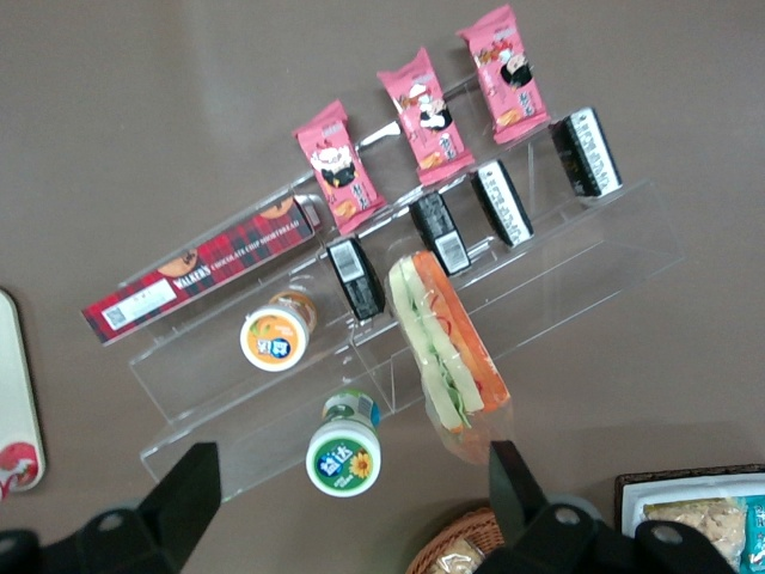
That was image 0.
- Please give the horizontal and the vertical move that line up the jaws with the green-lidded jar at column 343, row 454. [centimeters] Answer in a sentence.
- The offset is 2.4 centimeters left and 9.3 centimeters down.
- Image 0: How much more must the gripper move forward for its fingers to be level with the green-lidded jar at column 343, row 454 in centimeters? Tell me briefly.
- 17.3 centimeters along the approach axis.
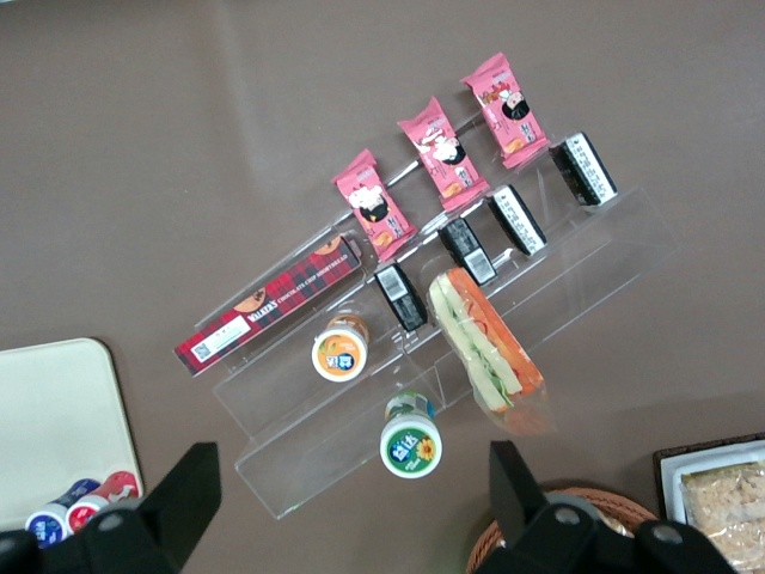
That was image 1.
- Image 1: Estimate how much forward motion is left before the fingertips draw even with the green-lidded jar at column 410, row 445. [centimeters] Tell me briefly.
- Looks like 24.1 centimeters.
